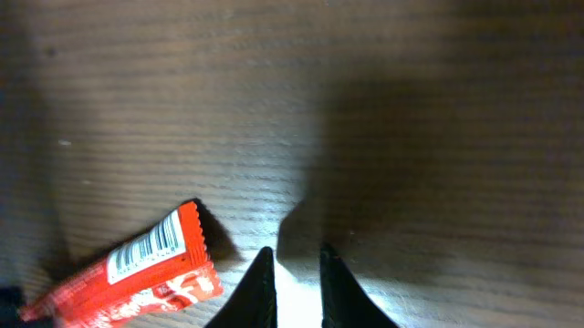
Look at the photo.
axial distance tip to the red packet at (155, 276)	6 millimetres
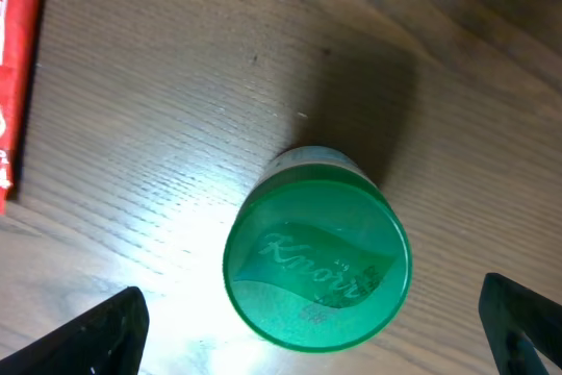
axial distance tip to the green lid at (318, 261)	21 millimetres
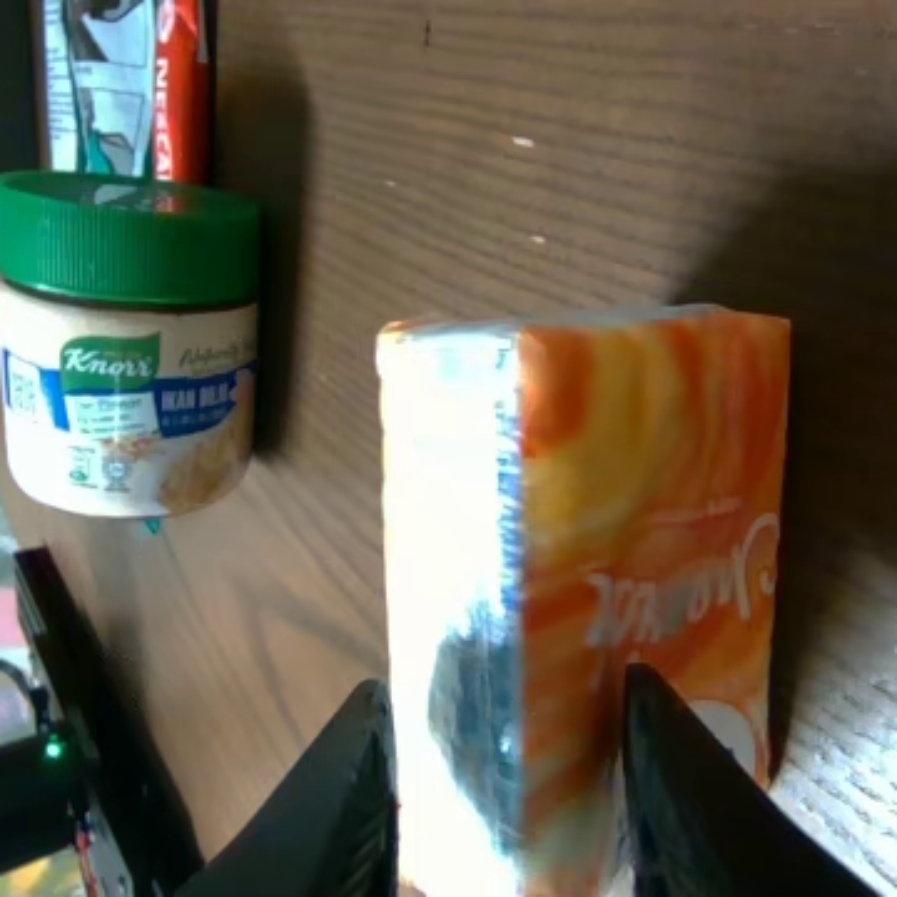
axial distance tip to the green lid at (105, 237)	120 millimetres
